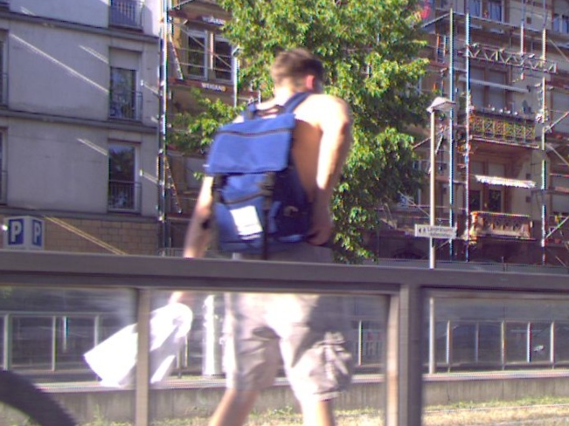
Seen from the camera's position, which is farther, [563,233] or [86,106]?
[563,233]

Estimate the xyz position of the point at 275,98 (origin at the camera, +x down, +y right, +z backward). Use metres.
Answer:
(-0.36, -0.02, -2.92)

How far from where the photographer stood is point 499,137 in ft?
107

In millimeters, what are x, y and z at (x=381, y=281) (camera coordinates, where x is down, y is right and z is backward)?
(149, 223, -1934)

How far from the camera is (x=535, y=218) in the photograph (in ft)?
112

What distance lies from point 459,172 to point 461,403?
23176 millimetres

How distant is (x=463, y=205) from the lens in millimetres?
31717

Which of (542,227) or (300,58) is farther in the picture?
(542,227)

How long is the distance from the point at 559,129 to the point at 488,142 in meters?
3.05

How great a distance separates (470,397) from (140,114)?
19.1 meters

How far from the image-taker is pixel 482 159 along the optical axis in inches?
1316

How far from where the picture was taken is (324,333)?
9.54 feet

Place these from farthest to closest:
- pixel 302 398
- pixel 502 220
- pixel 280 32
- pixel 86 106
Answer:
pixel 502 220, pixel 86 106, pixel 280 32, pixel 302 398

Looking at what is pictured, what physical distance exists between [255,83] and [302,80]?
207mm

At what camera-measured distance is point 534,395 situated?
11604 millimetres

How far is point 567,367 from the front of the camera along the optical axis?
7.15ft

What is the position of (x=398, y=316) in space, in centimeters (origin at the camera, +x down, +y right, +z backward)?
(22, 26, -188)

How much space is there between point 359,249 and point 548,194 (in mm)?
34647

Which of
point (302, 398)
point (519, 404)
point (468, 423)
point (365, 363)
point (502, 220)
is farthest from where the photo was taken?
point (502, 220)

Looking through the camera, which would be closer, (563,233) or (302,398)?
(302,398)

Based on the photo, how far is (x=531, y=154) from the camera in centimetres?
3440

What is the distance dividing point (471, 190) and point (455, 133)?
5.83 metres

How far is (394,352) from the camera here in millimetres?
1923
